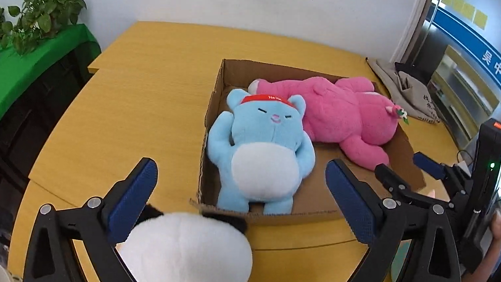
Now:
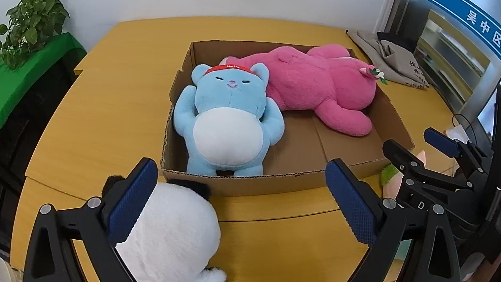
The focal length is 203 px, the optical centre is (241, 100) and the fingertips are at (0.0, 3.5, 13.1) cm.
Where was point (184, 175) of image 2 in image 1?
[223, 211]
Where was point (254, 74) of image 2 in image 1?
[293, 107]
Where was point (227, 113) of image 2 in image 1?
[269, 149]
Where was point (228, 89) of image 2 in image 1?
[271, 124]
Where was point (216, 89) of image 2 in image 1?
[259, 122]
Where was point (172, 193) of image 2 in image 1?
[208, 226]
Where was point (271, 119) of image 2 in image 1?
[304, 153]
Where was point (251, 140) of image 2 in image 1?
[288, 176]
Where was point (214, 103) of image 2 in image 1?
[255, 136]
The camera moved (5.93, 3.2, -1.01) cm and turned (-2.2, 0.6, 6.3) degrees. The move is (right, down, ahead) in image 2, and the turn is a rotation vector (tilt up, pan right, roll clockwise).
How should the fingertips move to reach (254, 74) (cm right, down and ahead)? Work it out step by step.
Same point in image 1: (293, 107)
Lens distortion: small
With the camera's turn undone = (293, 107) rotated by (2.2, -0.6, -6.3) degrees = (291, 94)
Disparity in x = 291 − 254 = 37 px
Pixels from centre = 291 − 241 = 50 px
Depth = (focal length × move right − pixels from centre × move ahead) / disparity = (203 × 5.93 − 50 × (-1.01)) / 37 = (1203.79 − (-50.5)) / 37 = 1254.29 / 37 = 33.9 cm
Right of the camera = (x − centre x) × depth / focal length = (254 − 241) × 33.9 / 203 = 2.2 cm
Down from the camera = (y − centre y) × depth / focal length = (74 − 100) × 33.9 / 203 = -4.3 cm
Offset = (right, down, depth) − fingertips = (2.2, -4.3, 33.9) − (0.0, 3.5, 13.1) = (2.2, -7.8, 20.8) cm
If I closed now, would that point be between the fingertips? no
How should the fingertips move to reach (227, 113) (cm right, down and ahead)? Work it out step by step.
Same point in image 1: (269, 149)
Lens distortion: small
With the camera's turn undone = (269, 149) rotated by (2.2, -0.6, -6.3) degrees = (271, 138)
Disparity in x = 271 − 227 = 44 px
Pixels from centre = 271 − 241 = 30 px
Depth = (focal length × move right − pixels from centre × move ahead) / disparity = (203 × 5.93 − 30 × (-1.01)) / 44 = (1203.79 − (-30.3)) / 44 = 1234.09 / 44 = 28.0 cm
Right of the camera = (x − centre x) × depth / focal length = (227 − 241) × 28.0 / 203 = -1.9 cm
Down from the camera = (y − centre y) × depth / focal length = (113 − 100) × 28.0 / 203 = 1.8 cm
Offset = (right, down, depth) − fingertips = (-1.9, 1.8, 28.0) − (0.0, 3.5, 13.1) = (-1.9, -1.7, 14.9) cm
If I closed now, would that point be between the fingertips? no
